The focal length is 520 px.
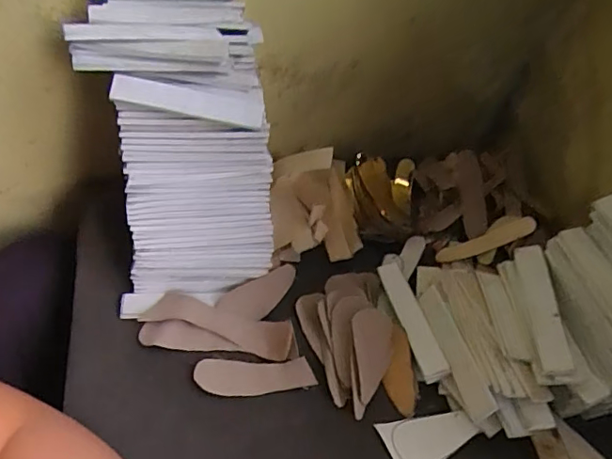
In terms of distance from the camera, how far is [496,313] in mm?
397

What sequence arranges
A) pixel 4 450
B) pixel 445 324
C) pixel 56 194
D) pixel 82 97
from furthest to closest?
pixel 56 194 > pixel 82 97 > pixel 445 324 > pixel 4 450

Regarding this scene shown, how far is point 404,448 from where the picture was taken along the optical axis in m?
0.36

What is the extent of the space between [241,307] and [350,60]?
26.1cm

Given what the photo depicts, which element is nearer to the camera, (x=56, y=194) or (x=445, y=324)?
(x=445, y=324)

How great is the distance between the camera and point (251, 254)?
1.360ft

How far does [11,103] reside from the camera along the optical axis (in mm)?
440

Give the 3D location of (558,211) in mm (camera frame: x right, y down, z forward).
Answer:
(232, -17, 485)

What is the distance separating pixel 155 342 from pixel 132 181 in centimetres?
12.2

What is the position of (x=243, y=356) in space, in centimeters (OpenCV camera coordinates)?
(-4.7, 9.7, 39.4)

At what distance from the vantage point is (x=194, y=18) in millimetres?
386

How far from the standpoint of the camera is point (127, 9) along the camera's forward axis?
14.78 inches

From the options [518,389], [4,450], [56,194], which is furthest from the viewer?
[56,194]

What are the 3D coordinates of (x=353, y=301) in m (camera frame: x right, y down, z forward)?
(0.037, 0.057, 0.415)

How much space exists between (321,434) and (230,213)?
0.572 feet

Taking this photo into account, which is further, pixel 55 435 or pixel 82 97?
pixel 82 97

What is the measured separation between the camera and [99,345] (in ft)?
1.25

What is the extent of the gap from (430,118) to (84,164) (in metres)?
0.37

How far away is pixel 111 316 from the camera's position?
0.40 meters

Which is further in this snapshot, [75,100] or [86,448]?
[75,100]

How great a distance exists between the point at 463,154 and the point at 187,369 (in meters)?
0.34

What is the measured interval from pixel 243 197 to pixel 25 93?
214 millimetres

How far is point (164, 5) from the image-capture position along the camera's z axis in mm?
382
